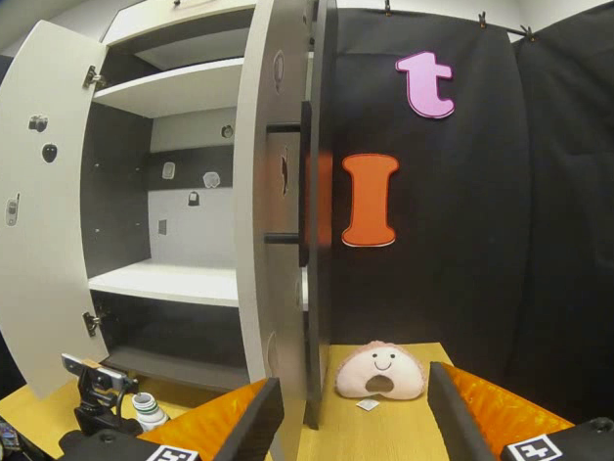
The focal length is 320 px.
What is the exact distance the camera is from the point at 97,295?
0.59 metres

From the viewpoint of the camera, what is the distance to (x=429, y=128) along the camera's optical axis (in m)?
0.87

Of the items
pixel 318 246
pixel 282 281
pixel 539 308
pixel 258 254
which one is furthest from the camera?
pixel 539 308

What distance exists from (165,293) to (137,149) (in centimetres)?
49.2

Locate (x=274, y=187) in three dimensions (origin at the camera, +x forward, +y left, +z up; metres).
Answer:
(0.279, 0.030, 0.044)

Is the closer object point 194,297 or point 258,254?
point 258,254

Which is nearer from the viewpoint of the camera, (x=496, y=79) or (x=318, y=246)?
(x=318, y=246)

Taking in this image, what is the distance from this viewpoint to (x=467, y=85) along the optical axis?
0.84 metres

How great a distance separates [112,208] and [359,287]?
75.3cm

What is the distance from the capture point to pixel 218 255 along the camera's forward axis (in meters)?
0.84

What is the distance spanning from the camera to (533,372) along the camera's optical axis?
782 millimetres

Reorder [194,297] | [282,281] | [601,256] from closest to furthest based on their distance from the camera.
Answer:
[282,281] → [194,297] → [601,256]

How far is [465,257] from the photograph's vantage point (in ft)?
2.92

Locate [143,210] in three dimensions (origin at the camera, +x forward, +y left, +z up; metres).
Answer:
(0.821, 0.481, 0.068)

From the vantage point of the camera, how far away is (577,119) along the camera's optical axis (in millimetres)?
655

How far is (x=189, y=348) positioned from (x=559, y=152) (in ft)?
4.19

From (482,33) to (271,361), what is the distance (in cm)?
130.8

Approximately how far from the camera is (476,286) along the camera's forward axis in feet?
2.93

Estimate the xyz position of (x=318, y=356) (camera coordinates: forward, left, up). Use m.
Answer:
(0.481, -0.014, -0.238)

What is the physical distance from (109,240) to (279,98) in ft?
2.08

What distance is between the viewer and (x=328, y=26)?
45.8cm

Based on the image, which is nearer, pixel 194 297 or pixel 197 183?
pixel 194 297

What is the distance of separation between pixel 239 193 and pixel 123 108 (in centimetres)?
68.0
